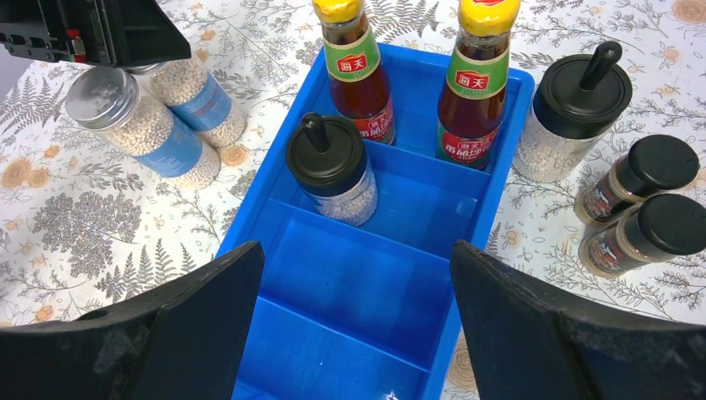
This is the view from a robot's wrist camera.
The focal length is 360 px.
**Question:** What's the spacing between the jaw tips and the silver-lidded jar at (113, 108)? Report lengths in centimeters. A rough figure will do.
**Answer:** 26 cm, roughly.

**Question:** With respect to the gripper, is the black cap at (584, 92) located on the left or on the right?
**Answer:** Confirmed: right.

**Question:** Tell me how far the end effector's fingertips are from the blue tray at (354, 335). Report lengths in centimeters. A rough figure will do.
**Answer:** That's about 17 cm.

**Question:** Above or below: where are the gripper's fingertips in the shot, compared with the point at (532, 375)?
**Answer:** The gripper's fingertips appear above the point at (532, 375) in the shot.

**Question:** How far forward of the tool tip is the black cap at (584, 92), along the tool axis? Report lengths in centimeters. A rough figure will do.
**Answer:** 15 cm ahead.

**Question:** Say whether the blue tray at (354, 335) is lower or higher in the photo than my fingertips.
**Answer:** The blue tray at (354, 335) is lower in the photo.

